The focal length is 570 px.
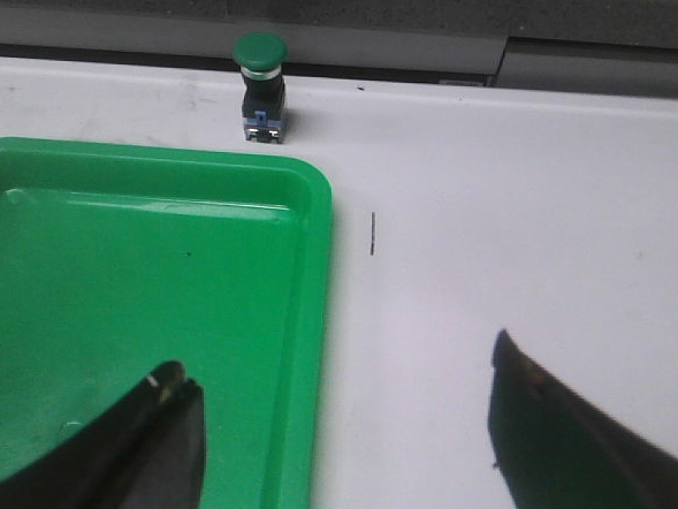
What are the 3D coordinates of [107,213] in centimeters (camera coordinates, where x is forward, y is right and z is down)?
(39.5, -16.2, -2.9)

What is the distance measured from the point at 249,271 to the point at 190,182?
0.080 meters

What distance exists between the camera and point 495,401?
11.1cm

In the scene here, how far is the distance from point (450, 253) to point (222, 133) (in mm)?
204

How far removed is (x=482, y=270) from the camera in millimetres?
386

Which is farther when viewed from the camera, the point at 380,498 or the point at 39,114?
the point at 39,114

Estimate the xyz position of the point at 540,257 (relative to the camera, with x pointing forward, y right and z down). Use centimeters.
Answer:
(39.4, 13.9, 0.2)

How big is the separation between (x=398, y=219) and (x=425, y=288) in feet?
0.195

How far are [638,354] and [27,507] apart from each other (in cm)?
36.5

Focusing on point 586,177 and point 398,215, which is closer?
point 398,215

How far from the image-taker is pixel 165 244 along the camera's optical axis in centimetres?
38.3

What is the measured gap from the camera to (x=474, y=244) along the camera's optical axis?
39.8 cm

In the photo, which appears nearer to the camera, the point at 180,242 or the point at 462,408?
the point at 462,408

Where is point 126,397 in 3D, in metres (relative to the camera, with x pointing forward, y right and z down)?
(0.095, -0.035, 0.024)

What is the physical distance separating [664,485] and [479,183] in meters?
0.378

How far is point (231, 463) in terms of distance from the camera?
30.3cm

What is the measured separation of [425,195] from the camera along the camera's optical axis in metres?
0.422

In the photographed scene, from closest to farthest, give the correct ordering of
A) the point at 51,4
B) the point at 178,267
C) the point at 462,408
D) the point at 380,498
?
the point at 380,498
the point at 462,408
the point at 178,267
the point at 51,4

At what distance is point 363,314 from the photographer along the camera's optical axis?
1.185 ft

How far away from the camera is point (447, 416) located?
1.073 ft

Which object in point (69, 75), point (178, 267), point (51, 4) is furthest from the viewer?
point (69, 75)

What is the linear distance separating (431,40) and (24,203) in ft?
1.095

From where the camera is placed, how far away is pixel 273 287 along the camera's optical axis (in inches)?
14.47
